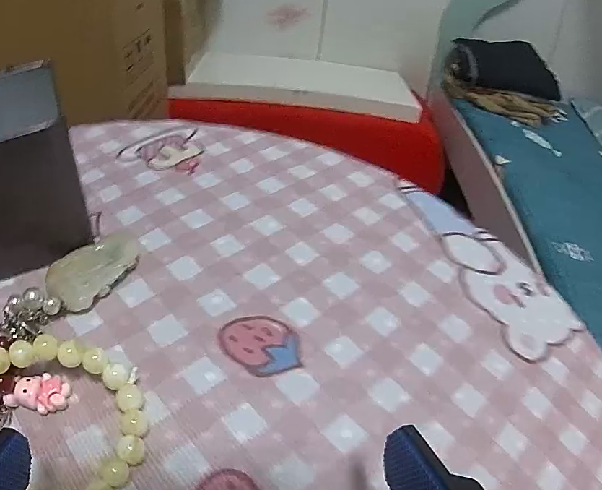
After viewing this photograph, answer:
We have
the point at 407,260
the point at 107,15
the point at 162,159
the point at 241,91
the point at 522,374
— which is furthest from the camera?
the point at 241,91

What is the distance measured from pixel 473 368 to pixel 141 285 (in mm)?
144

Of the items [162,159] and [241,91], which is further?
[241,91]

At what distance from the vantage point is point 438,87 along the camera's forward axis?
4.396 feet

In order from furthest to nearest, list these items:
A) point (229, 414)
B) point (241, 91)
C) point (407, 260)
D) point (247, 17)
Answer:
point (247, 17) → point (241, 91) → point (407, 260) → point (229, 414)

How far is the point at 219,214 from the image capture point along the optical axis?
221 millimetres

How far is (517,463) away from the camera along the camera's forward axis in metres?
0.141

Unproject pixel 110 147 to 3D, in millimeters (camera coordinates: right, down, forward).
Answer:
(-118, -65, 262)

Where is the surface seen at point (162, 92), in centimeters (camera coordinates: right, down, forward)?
(-31.8, -37.8, 100.8)

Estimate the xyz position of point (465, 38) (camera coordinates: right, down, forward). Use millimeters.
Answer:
(538, -650, 1236)

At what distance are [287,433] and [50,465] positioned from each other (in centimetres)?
8.1

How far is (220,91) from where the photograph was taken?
1.140 metres

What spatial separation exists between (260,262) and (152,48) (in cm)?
86.1

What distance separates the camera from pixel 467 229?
0.240 metres

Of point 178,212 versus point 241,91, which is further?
point 241,91

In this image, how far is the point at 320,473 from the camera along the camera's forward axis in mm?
131

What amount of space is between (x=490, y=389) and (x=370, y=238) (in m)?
0.093

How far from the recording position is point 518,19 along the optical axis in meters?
1.227

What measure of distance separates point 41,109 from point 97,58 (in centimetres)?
56.0

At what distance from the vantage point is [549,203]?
2.832 ft

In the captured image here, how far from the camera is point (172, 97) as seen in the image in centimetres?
112.9

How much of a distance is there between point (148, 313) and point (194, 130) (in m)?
0.153
